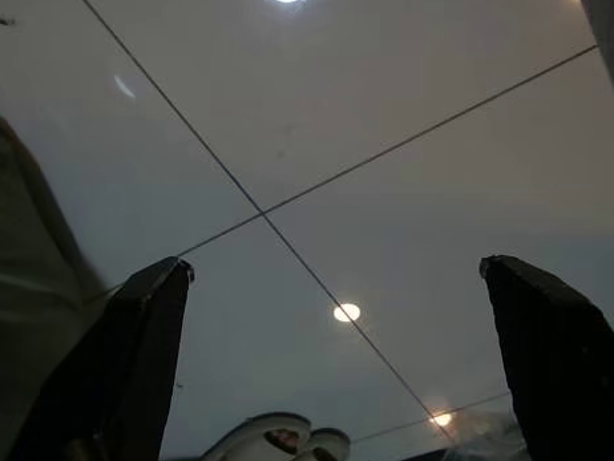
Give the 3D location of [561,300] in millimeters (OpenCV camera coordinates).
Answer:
(41, 11, 87)

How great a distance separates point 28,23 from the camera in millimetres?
583

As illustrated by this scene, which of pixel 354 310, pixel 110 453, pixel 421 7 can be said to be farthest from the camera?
pixel 354 310

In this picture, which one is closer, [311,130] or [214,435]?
[311,130]

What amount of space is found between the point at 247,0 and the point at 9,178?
15.02 inches

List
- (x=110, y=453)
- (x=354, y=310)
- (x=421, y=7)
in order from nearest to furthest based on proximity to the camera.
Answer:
(x=110, y=453)
(x=421, y=7)
(x=354, y=310)

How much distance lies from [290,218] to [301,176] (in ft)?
0.247

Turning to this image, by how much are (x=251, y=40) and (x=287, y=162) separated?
6.31 inches

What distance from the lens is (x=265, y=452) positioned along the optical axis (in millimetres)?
1010

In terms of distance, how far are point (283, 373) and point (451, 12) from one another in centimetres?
67.3

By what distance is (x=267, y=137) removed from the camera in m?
0.687

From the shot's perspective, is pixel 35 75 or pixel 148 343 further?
pixel 35 75

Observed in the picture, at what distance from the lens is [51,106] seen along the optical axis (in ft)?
2.132

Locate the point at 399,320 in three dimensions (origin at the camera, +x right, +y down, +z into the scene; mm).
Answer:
(155, 150, 914)

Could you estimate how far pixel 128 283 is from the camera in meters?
0.095

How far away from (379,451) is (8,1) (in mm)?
992

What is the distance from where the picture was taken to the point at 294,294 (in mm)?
863

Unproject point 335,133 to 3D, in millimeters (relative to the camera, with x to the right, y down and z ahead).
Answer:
(36, -122, 668)

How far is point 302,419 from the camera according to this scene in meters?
1.053

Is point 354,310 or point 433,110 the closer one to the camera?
point 433,110

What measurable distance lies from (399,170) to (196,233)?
30.6 cm

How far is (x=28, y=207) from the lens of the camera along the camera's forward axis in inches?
27.86

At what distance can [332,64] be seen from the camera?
617 mm
